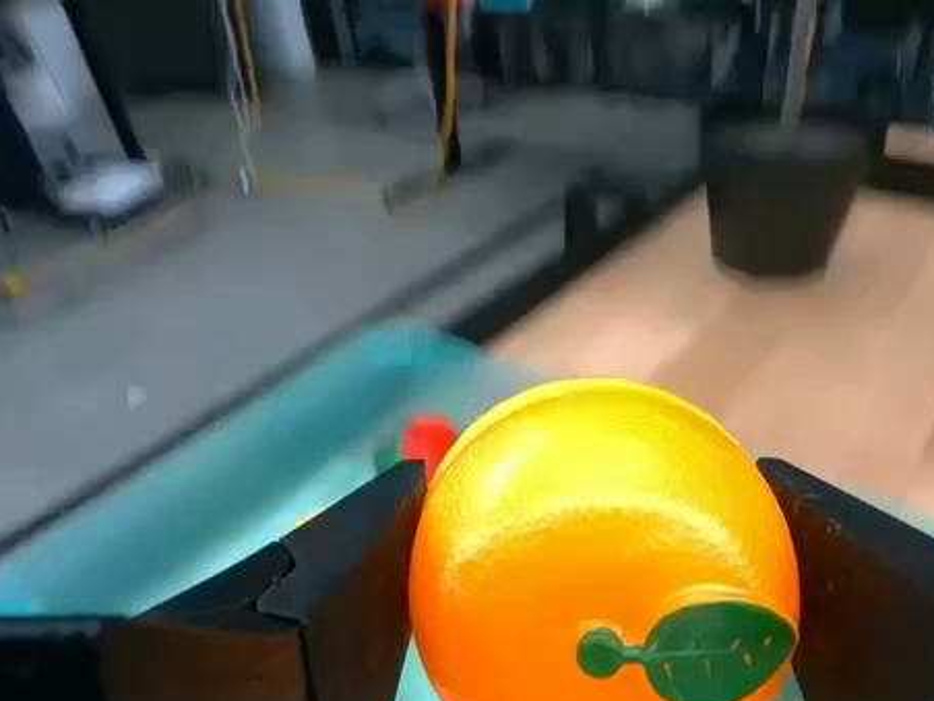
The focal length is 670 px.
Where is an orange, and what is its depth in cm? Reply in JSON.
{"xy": [602, 586], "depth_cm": 6.7}
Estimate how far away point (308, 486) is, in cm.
31.7
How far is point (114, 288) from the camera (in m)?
2.417
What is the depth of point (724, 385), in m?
0.378
